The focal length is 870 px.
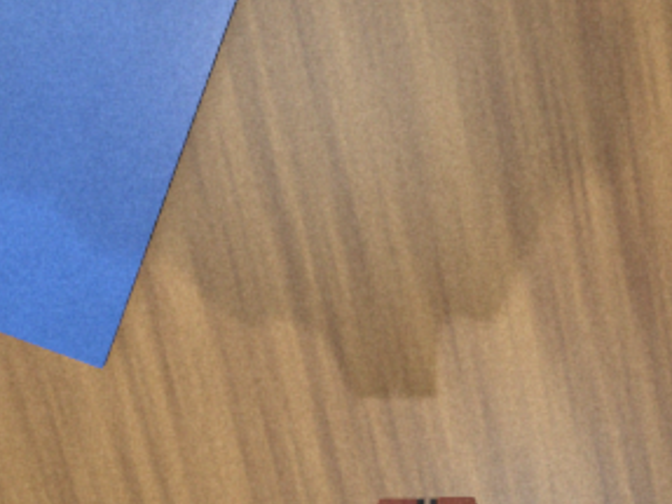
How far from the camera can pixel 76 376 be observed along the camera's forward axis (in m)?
0.19

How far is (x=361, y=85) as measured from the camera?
0.17 m

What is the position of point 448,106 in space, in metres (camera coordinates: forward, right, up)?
(0.168, 0.022, 0.028)

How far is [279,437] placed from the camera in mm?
186

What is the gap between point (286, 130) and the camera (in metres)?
0.17

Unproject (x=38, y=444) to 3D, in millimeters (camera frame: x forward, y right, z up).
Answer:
(190, -60, -39)

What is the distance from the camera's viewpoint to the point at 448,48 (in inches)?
6.54

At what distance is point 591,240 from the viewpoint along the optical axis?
0.562 ft

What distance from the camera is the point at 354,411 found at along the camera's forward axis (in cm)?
18.3

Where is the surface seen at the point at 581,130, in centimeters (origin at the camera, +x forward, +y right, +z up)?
(16.7, 4.8, 2.4)

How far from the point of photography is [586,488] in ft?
0.60

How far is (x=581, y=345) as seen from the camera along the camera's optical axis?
0.577 ft
